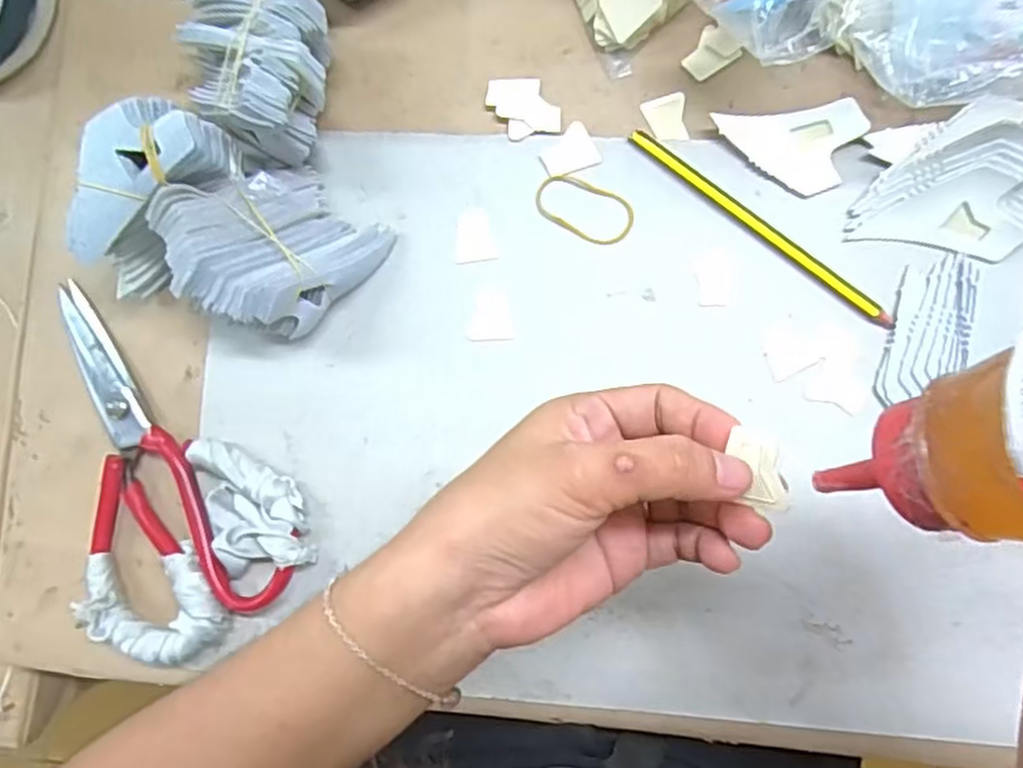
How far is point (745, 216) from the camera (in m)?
0.374
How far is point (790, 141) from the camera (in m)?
0.374
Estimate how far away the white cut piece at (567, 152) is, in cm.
39.0
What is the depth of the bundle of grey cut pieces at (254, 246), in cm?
37.3
